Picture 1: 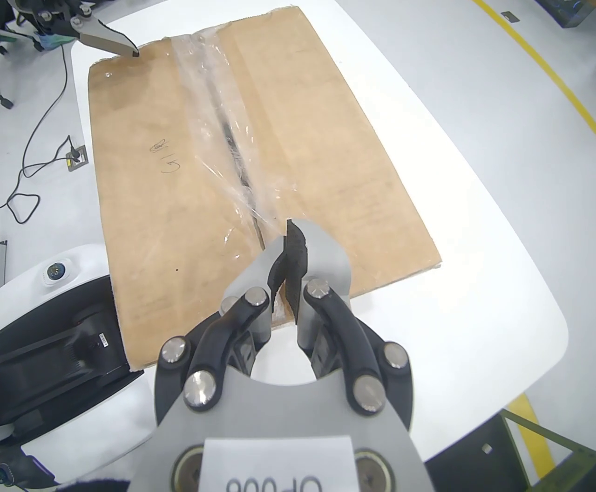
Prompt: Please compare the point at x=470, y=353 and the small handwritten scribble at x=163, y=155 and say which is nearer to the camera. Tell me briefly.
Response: Should be the small handwritten scribble at x=163, y=155.

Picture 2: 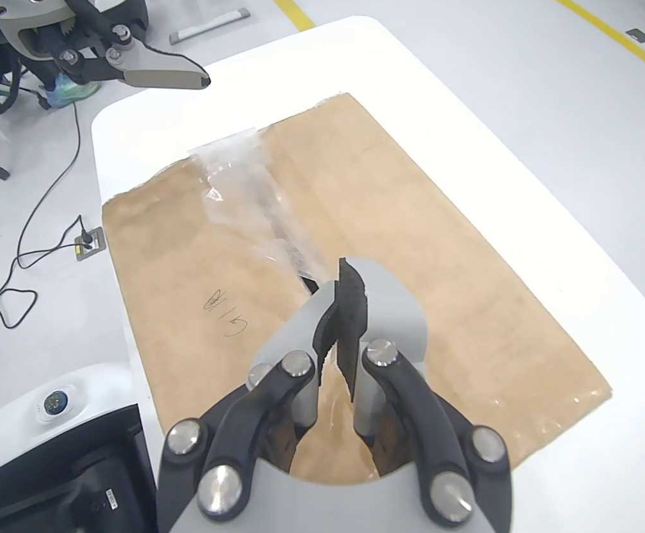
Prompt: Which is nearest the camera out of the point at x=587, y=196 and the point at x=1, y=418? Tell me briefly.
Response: The point at x=1, y=418 is nearer.

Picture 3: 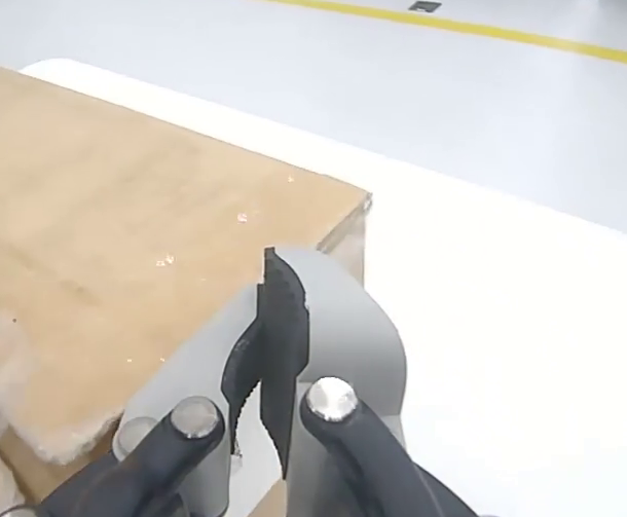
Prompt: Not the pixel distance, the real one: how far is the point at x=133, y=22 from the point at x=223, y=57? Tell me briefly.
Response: ~68.8 centimeters

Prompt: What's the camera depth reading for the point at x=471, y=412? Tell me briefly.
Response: I'd say 28.3 centimeters.

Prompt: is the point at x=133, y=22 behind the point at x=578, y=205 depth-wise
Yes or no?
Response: Yes.

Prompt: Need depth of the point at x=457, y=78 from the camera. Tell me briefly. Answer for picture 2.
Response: Close to 143.5 centimeters.

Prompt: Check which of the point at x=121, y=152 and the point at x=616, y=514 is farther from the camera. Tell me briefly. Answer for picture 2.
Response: The point at x=121, y=152.

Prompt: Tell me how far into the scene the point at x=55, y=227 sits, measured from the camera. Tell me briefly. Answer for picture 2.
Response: The depth is 127.2 centimeters.

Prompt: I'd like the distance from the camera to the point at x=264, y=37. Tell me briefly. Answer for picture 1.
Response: I'd say 22.6 centimeters.

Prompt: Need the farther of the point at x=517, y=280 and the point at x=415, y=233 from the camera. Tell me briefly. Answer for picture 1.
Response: Probably the point at x=517, y=280.

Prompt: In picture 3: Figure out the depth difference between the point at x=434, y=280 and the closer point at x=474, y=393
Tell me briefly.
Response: Something like 6.2 centimeters.

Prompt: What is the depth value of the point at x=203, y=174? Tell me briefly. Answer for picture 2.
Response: Roughly 27.1 centimeters from the viewpoint.

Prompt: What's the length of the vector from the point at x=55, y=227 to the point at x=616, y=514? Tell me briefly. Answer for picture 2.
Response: Roughly 176.9 centimeters in a straight line.

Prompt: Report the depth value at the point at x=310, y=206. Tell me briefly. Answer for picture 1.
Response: 16.7 centimeters, roughly.

